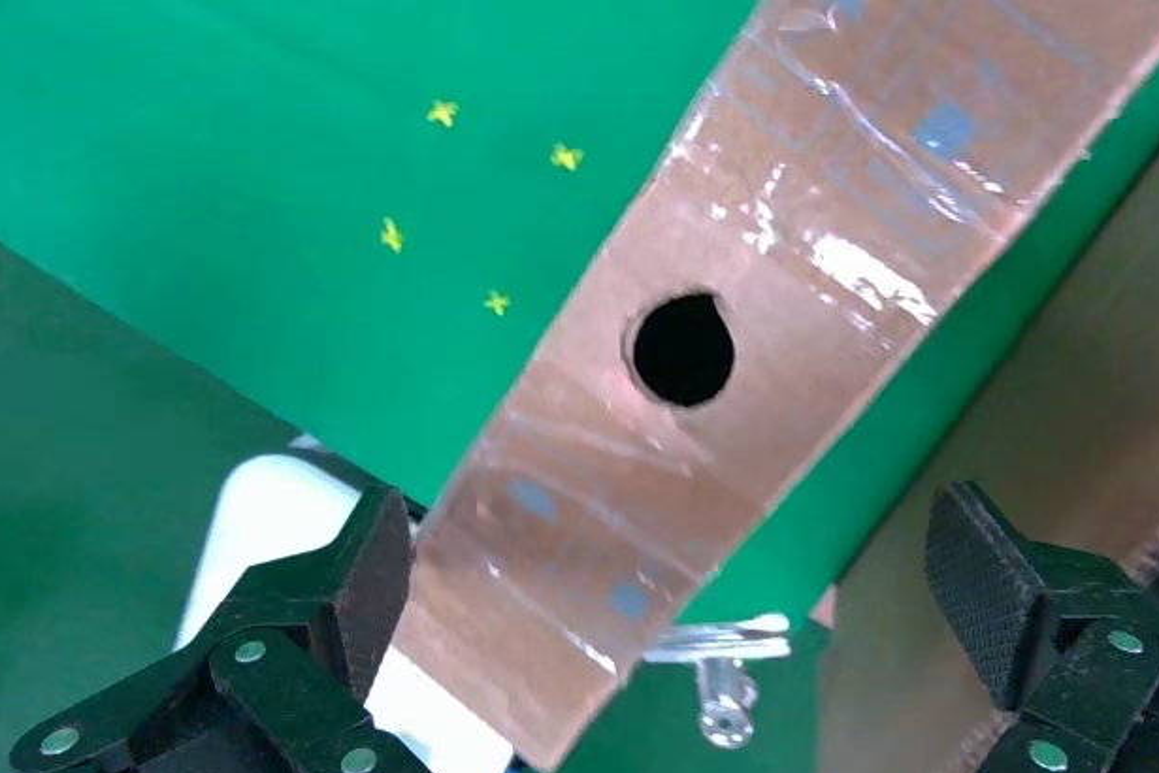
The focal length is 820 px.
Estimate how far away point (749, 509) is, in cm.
15.5
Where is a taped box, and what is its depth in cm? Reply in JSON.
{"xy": [649, 455], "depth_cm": 15.8}
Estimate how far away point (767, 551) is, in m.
0.399
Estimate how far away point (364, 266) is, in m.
0.402
